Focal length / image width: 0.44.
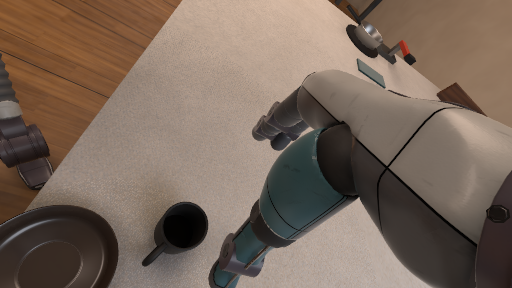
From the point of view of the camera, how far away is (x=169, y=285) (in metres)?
0.394

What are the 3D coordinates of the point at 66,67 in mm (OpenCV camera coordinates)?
(-1018, -411, 1270)

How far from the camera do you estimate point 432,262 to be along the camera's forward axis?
63 mm

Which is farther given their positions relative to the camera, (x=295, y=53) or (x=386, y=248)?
(x=295, y=53)

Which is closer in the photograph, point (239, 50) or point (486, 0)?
point (239, 50)

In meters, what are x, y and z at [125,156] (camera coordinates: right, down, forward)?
(-0.250, 0.024, 0.453)

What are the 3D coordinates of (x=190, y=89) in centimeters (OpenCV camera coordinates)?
(-16.8, -14.0, 60.7)

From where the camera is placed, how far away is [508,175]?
0.054 m

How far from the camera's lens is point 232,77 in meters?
0.709

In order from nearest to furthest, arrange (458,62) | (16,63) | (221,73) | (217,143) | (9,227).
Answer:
(9,227)
(217,143)
(221,73)
(16,63)
(458,62)

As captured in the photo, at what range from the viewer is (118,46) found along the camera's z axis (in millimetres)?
1495

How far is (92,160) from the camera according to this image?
421 mm

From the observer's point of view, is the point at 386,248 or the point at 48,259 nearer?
the point at 48,259

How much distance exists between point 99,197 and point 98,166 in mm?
57

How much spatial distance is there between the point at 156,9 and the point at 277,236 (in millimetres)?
2157

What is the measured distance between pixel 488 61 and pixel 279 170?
117.66 inches

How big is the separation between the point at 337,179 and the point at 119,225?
420 millimetres

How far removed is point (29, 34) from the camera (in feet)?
4.107

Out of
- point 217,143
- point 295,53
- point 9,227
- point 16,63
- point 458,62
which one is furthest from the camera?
point 458,62

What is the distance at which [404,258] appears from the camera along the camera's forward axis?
0.072m

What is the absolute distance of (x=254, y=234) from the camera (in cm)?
13.5

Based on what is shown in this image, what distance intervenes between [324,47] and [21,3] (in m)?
1.664

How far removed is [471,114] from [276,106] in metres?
0.141
